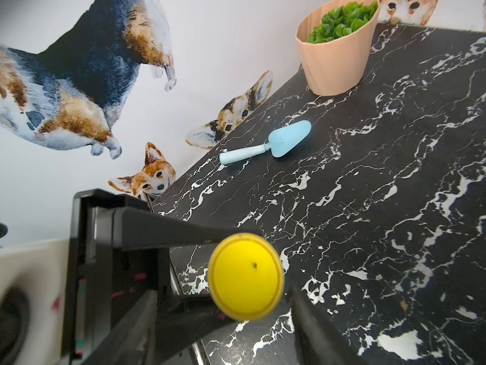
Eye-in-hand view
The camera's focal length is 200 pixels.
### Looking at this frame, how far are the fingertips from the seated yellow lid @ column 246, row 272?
approx. 18mm

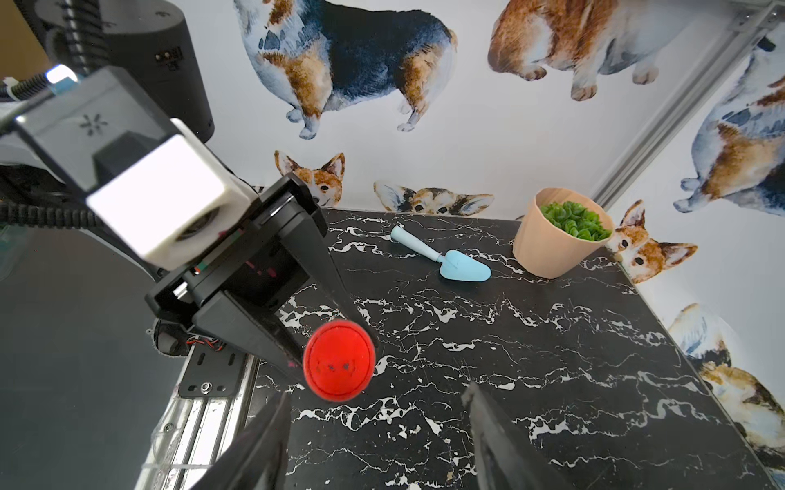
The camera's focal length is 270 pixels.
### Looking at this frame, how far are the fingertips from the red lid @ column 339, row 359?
approx. 33mm

